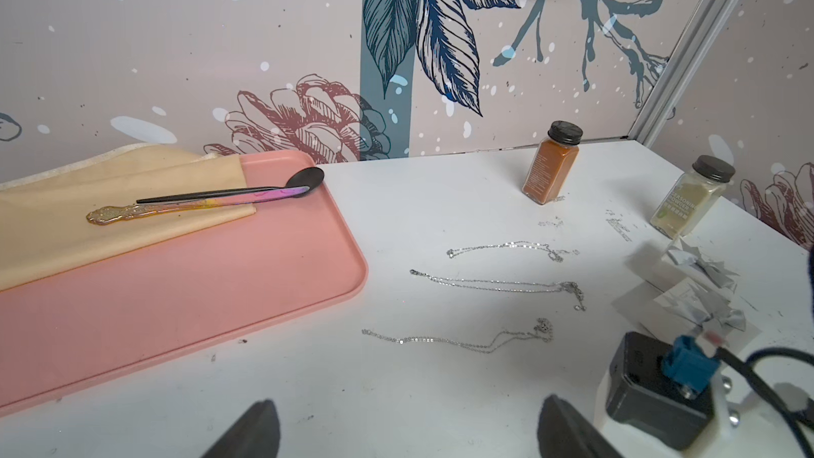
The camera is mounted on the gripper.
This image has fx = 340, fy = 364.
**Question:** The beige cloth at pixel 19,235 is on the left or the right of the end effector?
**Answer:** Left.

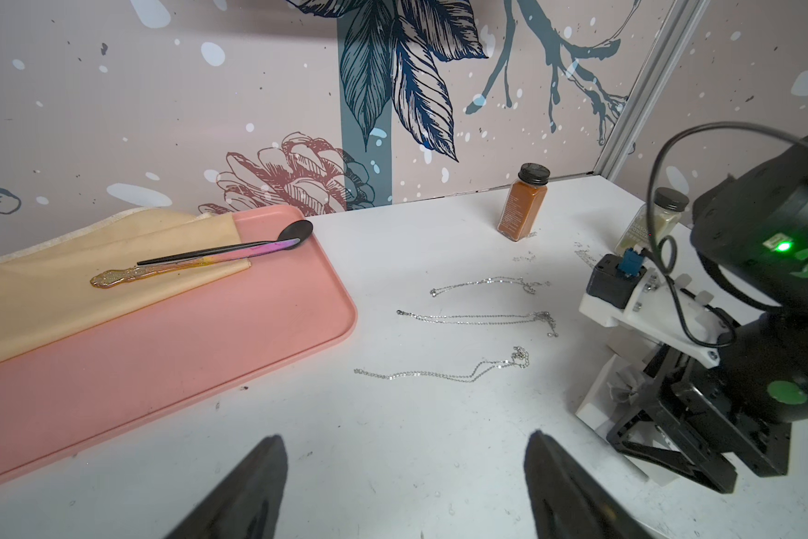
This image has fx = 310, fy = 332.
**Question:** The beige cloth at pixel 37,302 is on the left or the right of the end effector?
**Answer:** Left.

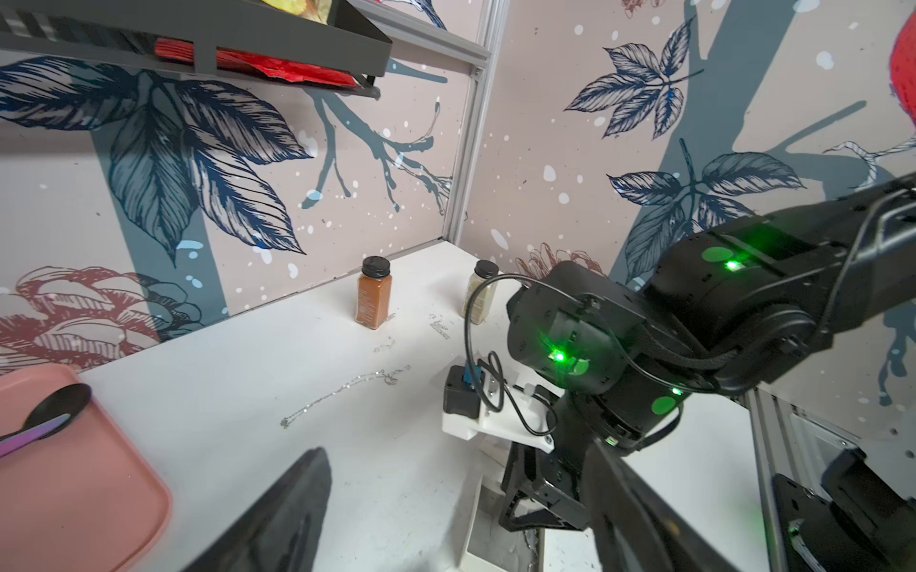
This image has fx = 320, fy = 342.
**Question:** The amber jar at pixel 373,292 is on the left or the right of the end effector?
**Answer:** Left.

